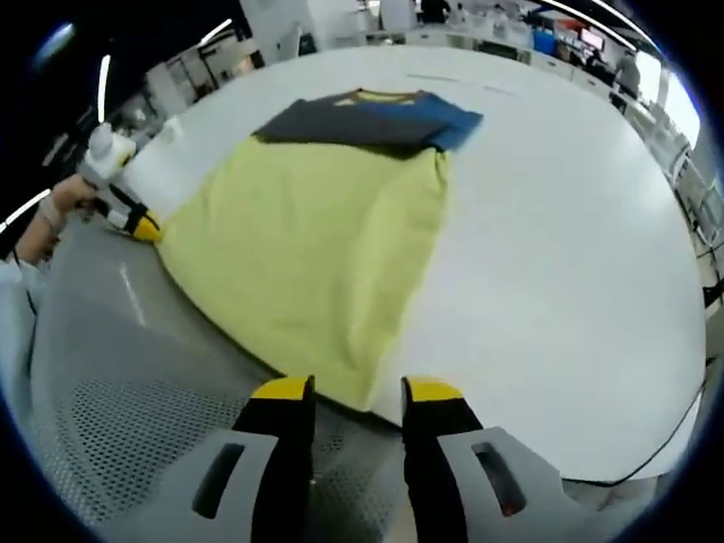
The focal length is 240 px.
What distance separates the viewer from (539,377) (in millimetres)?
110

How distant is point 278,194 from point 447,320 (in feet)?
0.69

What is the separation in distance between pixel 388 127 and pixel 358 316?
24.3 centimetres

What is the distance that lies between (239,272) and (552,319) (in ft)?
0.84

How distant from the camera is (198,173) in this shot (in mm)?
344

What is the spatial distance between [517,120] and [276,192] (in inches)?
14.39

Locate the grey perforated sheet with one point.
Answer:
(125,373)

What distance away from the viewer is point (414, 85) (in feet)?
1.18

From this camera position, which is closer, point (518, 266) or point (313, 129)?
point (518, 266)

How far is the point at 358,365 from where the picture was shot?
13.6 centimetres

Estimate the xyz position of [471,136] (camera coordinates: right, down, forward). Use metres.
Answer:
(0.140, -0.169, 0.239)

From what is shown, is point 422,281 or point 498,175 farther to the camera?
point 498,175

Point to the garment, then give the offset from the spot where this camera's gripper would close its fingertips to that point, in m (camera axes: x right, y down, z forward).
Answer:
(317, 238), offset (-0.045, -0.084, 0.070)

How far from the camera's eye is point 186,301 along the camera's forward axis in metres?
0.20

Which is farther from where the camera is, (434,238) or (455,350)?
(434,238)

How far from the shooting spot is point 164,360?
6.75 inches

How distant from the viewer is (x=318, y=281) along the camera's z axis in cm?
17.5

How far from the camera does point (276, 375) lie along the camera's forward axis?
152 millimetres

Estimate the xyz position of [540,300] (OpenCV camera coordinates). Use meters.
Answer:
(0.130, 0.020, 0.134)
